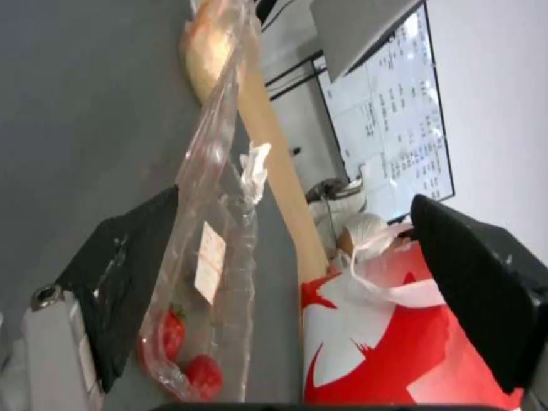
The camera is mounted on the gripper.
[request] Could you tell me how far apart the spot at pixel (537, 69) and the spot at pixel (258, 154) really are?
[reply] about 3.12 metres
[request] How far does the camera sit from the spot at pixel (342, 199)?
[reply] about 2.62 metres
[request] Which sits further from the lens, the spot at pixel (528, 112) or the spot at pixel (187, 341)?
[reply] the spot at pixel (528, 112)
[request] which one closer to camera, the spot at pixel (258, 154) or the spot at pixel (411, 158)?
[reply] the spot at pixel (258, 154)
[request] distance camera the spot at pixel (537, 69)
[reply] about 2.51 metres
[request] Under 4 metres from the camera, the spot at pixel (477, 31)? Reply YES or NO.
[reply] YES
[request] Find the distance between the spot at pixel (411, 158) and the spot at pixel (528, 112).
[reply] about 0.96 metres
